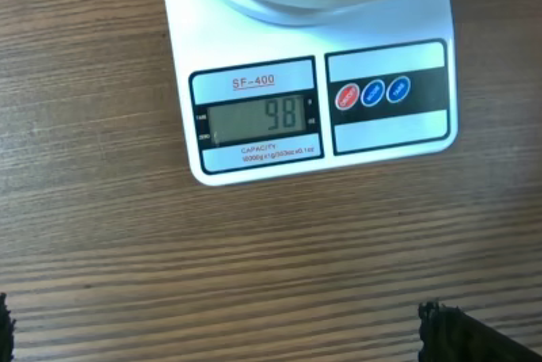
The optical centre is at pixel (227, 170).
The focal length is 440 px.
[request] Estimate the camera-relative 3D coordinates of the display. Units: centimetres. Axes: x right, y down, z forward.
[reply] (2.3, -2.9, 23.8)
